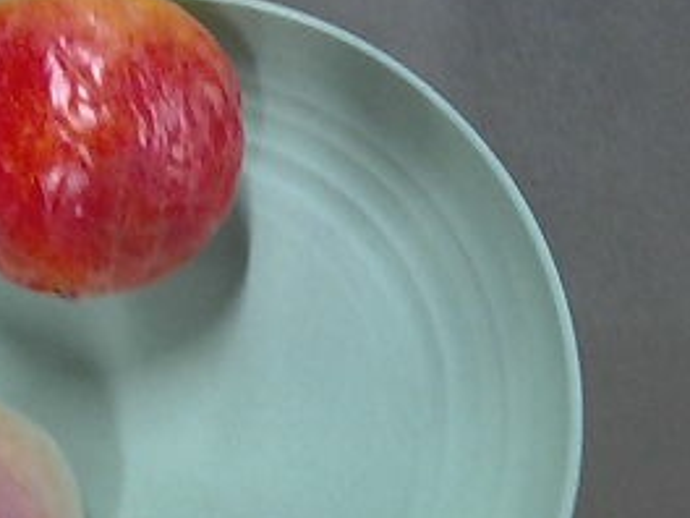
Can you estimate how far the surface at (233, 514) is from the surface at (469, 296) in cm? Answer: 8.4 cm
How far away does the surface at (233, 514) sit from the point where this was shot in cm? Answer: 31.6 cm
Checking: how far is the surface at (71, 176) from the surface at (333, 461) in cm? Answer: 10.4 cm
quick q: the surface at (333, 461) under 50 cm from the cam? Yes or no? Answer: yes
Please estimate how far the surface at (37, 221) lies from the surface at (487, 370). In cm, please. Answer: 11.8 cm
